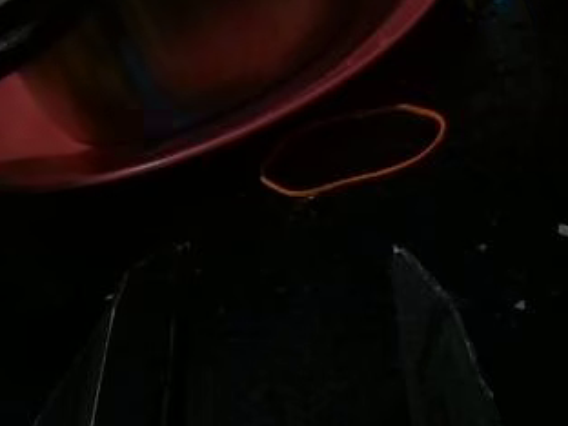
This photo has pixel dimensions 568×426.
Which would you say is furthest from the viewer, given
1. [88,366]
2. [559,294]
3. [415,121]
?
[415,121]

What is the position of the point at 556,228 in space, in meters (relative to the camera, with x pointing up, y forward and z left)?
(-0.003, 0.180, -0.063)

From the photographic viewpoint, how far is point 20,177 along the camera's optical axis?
0.25m

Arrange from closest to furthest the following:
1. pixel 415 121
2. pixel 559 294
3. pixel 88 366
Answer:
pixel 88 366
pixel 559 294
pixel 415 121

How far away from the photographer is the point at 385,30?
25.2cm

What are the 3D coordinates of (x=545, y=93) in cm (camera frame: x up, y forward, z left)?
(3.5, 22.4, -7.7)

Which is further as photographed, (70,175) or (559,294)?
(70,175)

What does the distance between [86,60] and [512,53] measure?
0.463 ft

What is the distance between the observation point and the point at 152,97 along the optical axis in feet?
0.84

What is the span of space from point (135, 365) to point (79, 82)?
7.63 inches

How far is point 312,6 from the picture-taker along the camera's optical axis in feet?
0.88

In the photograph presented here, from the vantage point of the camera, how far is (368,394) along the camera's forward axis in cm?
15.3

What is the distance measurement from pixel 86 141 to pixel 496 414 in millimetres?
230

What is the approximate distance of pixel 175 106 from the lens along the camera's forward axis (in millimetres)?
261

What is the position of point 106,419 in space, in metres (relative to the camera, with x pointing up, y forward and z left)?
(-0.020, 0.071, 0.017)

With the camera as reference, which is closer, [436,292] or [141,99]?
[436,292]

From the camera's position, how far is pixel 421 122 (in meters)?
0.23

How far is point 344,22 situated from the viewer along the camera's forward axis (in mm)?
286

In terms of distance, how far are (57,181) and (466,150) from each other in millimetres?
124

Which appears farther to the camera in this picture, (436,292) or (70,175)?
(70,175)

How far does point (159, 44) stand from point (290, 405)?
0.14 m

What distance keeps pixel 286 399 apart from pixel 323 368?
0.01 meters

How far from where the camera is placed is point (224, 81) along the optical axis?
0.26 metres
